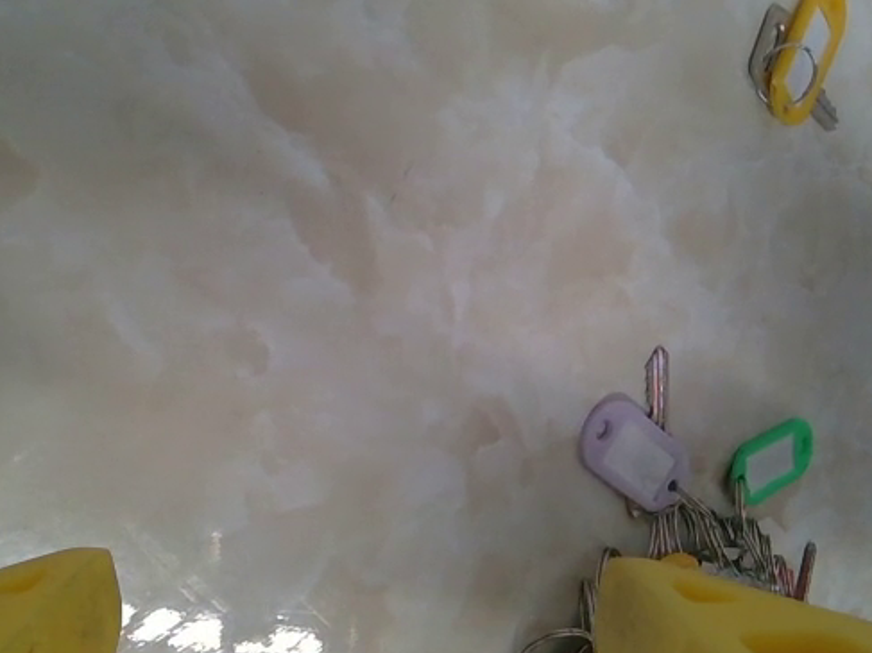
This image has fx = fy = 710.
1. To back off from the green tag at pixel (769, 460), should the gripper head right or left in the camera's view?
left
2. Suppose the picture is reflected across a vertical line. Would the lilac tag at pixel (625, 449) then sit to the left or right of the yellow-tagged key at pixel (817, 25)?
right
3. A person faces the camera. To push the lilac tag at pixel (625, 449) toward the yellow-tagged key at pixel (817, 25), which way should they slide it, their right or left?
left
